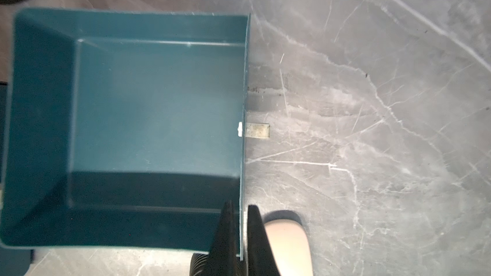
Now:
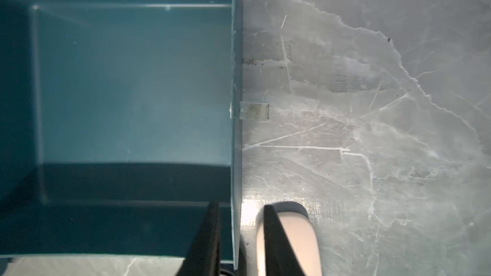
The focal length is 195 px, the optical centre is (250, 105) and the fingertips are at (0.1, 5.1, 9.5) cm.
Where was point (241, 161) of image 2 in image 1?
[245, 173]
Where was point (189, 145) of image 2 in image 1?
[200, 158]
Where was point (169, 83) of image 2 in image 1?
[186, 106]
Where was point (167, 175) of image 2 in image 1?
[180, 184]
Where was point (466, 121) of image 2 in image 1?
[432, 143]
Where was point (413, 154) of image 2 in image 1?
[389, 171]
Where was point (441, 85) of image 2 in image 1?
[409, 113]
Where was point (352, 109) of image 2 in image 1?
[337, 131]
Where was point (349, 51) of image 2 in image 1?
[334, 83]
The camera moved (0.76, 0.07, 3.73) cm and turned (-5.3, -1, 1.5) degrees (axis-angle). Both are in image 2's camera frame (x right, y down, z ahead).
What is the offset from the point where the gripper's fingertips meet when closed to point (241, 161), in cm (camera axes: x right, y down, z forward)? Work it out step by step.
Match in image 1: (245, 173)
Lens distortion: small
Corrected for the turn = (245, 173) rotated by (5.3, 1, -1.5) degrees = (250, 153)
Parallax in x = 250 - 241 = 9 px, too small to triangulate
Depth ~ 18.2 cm
Right of the camera ~ -0.8 cm
Down from the camera ~ 4.8 cm
Offset = (right, down, depth) - fingertips = (-0.8, 4.8, 18.2) - (0.1, 5.1, 9.5) = (-0.9, -0.3, 8.7) cm
Is that point where the fingertips would close? no
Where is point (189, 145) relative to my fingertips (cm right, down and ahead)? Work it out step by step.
Match in image 1: (200, 158)
Lens distortion: small
Corrected for the turn = (200, 158) rotated by (5.3, 1, -1.5) degrees = (206, 140)
Parallax in x = 206 - 189 = 17 px
Pixels from centre = 206 - 250 = -44 px
Depth = (focal length * move right - pixels from centre * move ahead) / parallax = (195 * 0.76 - (-44) * 3.73) / 17 = (148.2 - (-164.12)) / 17 = 312.32 / 17 = 18.4 cm
Right of the camera ~ -5.7 cm
Down from the camera ~ 3.5 cm
Offset = (right, down, depth) - fingertips = (-5.7, 3.5, 18.4) - (0.1, 5.1, 9.5) = (-5.8, -1.6, 8.9) cm
Is that point where the fingertips would close? no
